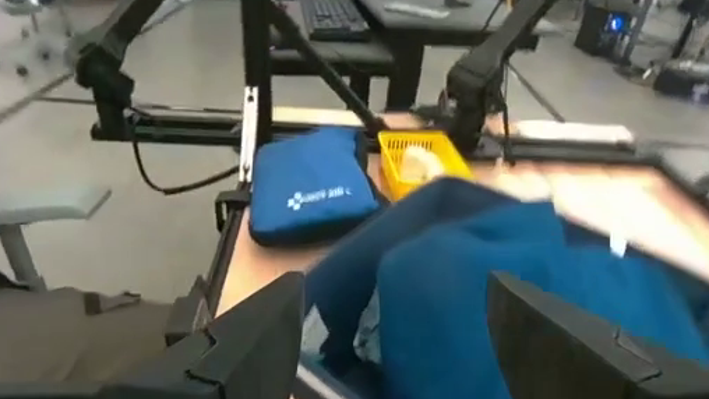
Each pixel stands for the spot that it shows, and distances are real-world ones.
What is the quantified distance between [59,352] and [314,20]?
950 mm

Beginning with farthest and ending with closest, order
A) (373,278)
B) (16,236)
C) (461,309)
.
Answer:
(16,236) > (373,278) > (461,309)

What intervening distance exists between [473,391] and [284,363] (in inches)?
8.40

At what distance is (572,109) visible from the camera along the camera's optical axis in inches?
139.43

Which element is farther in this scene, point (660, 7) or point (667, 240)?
point (660, 7)

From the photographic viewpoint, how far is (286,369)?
8.6 centimetres

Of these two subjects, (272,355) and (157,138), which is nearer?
(272,355)

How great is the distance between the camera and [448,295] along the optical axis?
279 millimetres

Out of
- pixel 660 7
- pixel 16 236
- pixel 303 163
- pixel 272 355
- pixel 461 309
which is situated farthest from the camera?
pixel 660 7

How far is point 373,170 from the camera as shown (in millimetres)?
739

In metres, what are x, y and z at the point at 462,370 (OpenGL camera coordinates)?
(0.065, -0.103, -0.267)

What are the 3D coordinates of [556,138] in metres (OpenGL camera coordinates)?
(0.398, 0.119, -0.881)

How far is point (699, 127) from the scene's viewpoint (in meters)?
3.436

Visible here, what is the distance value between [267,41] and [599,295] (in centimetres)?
57.8

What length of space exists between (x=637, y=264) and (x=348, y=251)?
8.58 inches

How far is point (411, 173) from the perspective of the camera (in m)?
0.677

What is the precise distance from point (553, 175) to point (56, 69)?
3691mm

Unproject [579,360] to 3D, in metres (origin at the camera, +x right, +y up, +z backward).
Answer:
(0.035, -0.025, -0.069)

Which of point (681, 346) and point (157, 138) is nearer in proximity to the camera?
point (681, 346)

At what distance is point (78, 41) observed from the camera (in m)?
0.704

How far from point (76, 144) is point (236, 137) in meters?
2.123

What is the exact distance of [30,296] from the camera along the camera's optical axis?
0.663 m

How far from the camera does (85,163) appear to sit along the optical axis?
90.24 inches
